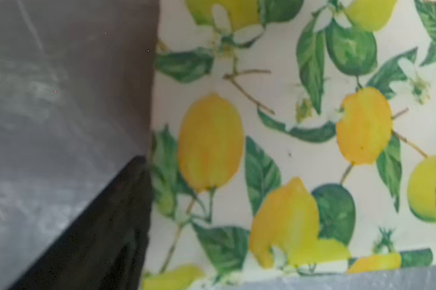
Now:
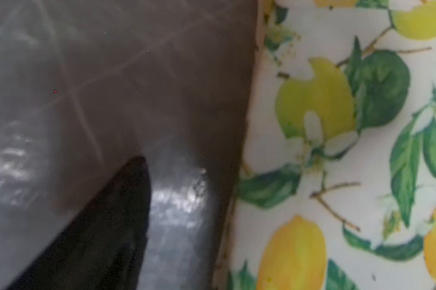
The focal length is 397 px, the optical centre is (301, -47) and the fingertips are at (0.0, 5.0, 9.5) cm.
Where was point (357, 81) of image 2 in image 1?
out of view
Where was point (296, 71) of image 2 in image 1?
out of view
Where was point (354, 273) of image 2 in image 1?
[271, 150]
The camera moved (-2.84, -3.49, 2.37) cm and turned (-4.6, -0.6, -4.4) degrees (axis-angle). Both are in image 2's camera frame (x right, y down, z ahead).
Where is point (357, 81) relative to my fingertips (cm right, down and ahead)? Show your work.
In image 1: out of view, so can't triangulate
Depth by eye ≈ 10.0 cm
Right of the camera ≈ 1.4 cm
Down from the camera ≈ 3.0 cm
From the fingertips = (right, down, depth) − fingertips = (1.4, 3.0, 10.0) − (0.0, 5.0, 9.5) = (1.4, -2.0, 0.5) cm
Is that point where the fingertips would close? maybe
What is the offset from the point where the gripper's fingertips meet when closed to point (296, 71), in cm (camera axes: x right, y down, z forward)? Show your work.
In image 1: out of view, so can't triangulate
Depth by eye ≈ 9.3 cm
Right of the camera ≈ -0.1 cm
Down from the camera ≈ 2.6 cm
From the fingertips = (right, down, depth) − fingertips = (-0.1, 2.6, 9.3) − (0.0, 5.0, 9.5) = (-0.1, -2.4, -0.2) cm
Is that point where the fingertips would close? no
